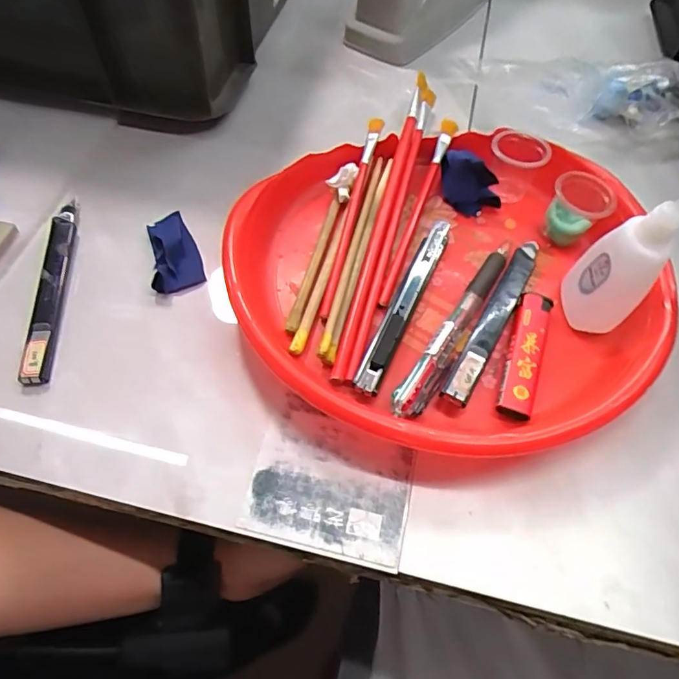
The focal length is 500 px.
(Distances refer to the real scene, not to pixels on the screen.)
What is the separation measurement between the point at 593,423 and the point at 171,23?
0.349m

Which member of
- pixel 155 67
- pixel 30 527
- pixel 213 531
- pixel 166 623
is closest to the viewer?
pixel 213 531

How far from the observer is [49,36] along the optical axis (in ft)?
1.197

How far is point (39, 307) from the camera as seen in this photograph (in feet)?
0.966

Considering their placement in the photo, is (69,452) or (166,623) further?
(166,623)

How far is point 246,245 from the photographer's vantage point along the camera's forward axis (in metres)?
0.302

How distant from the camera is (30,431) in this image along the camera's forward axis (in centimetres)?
26.1

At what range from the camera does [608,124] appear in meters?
0.403

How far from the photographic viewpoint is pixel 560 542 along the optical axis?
0.795 ft

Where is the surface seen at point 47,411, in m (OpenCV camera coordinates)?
(-0.161, 0.040, 0.271)

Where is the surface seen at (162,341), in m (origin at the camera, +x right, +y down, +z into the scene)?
(-0.107, 0.001, 0.299)

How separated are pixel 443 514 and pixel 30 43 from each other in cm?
43.9

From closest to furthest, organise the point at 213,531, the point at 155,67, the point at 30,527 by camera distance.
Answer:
the point at 213,531
the point at 30,527
the point at 155,67

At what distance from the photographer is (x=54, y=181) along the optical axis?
0.375 m

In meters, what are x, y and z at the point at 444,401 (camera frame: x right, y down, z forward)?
(0.057, 0.034, 0.274)

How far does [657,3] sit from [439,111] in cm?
27.4

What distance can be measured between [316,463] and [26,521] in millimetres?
176

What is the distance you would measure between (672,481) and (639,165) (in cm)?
25.9

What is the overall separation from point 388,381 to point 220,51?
0.956 ft

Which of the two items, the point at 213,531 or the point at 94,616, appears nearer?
the point at 213,531

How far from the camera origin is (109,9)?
1.087 ft

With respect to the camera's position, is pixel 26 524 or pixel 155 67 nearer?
pixel 26 524

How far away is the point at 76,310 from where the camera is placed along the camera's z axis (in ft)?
0.993
